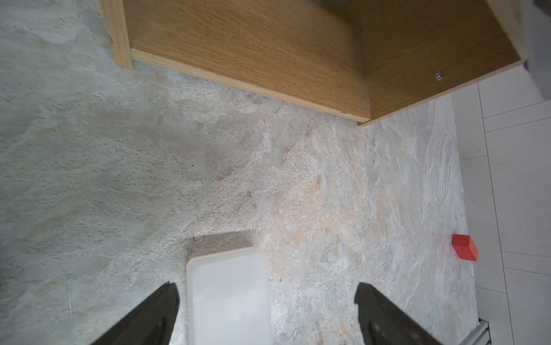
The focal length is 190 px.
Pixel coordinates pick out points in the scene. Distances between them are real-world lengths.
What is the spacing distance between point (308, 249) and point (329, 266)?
40mm

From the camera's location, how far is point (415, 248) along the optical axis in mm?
360

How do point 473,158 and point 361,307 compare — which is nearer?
point 361,307

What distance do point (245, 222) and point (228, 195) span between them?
30mm

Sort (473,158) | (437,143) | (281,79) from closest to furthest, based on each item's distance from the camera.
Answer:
(281,79)
(437,143)
(473,158)

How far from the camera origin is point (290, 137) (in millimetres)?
232

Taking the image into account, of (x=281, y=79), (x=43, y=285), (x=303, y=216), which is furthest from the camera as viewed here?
(x=303, y=216)

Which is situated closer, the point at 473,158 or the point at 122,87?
the point at 122,87

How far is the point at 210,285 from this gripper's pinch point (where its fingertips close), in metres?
0.092

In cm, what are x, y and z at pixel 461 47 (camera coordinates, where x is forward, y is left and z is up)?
(19.9, -19.9, 12.8)

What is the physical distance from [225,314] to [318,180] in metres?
0.169

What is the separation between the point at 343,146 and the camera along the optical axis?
0.281 metres

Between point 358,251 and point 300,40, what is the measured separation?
0.882 ft

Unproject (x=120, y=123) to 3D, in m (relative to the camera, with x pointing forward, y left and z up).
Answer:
(0.148, 0.114, 0.040)

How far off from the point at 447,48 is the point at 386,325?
0.274 metres

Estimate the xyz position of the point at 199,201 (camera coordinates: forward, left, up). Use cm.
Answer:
(17.2, 6.2, -1.9)

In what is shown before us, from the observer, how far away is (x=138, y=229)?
148mm

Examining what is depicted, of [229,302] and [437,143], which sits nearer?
[229,302]

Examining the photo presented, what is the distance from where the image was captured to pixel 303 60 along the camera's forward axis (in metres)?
0.225

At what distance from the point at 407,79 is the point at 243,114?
0.212m

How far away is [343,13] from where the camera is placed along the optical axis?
274 millimetres

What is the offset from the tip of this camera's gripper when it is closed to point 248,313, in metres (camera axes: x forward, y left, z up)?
(0.088, 0.019, -0.069)

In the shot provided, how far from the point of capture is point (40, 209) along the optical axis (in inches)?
4.83

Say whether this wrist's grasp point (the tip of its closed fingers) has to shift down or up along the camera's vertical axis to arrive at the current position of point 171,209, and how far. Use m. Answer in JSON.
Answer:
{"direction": "up", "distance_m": 0.027}

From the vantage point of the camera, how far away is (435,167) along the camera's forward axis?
1.449 ft

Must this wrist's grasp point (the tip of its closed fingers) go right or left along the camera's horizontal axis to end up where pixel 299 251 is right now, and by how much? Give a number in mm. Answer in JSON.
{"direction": "right", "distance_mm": 35}

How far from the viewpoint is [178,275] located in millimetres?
158
